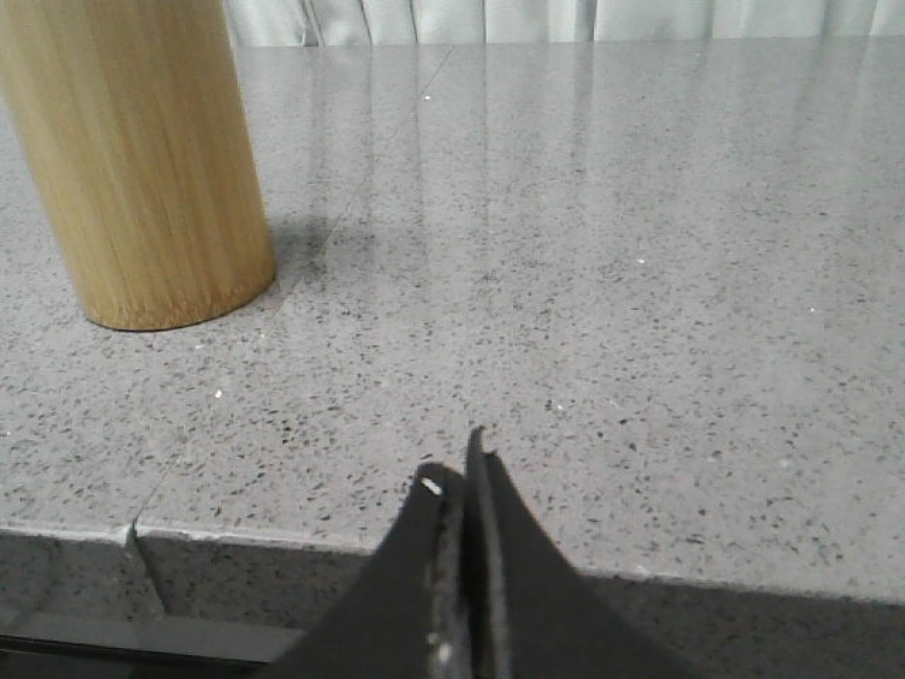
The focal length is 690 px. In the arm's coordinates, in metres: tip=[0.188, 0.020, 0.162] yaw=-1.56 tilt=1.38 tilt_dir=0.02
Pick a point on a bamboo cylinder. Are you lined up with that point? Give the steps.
Bamboo cylinder: pixel (142, 164)
Spot straight below the gripper: below the image
Gap right in the image ~ -0.106 m
Gap up in the image ~ 0.151 m
Image right, in the arm's axes = (cos(yaw), sin(yaw)) = (cos(-1.56), sin(-1.56)) = (0.011, -1.000)
Image up, in the arm's axes = (-sin(yaw), cos(yaw)) = (1.000, 0.011)
Move = gap right * image right + gap up * image up = -0.106 * (0.011, -1.000) + 0.151 * (1.000, 0.011) = (0.150, 0.108) m
New position = tip + move = (0.188, 0.020) + (0.150, 0.108) = (0.338, 0.128) m
Distance to move = sqrt(0.150**2 + 0.108**2) = 0.185 m
Lined up (within 0.02 m)? 0.185 >= 0.02, so no
